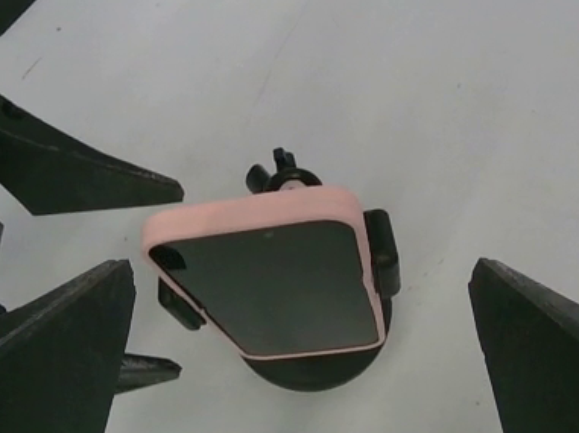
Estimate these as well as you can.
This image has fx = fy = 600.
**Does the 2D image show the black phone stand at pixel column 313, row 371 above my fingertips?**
no

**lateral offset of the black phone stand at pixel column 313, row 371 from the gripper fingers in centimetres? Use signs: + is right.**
+0.7

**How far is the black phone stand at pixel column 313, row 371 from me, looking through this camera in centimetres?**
38.2

